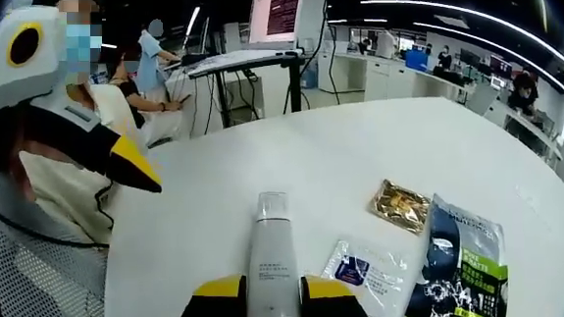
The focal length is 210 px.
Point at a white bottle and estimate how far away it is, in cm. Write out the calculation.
Position in the image: (271, 259)
Edge pixels: (249, 261), (295, 261)
Apparent size = 295 - 249 = 46 px
Physical size ~ 2.8 cm
Distance from the camera = focal length * physical size / apparent size = 210 * 2.8 / 46 = 12.8 cm
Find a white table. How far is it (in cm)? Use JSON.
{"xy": [377, 161], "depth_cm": 26.4}
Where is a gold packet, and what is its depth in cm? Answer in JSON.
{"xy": [401, 204], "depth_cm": 19.3}
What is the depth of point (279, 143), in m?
0.321
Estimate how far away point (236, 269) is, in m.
0.157
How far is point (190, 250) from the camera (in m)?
0.173
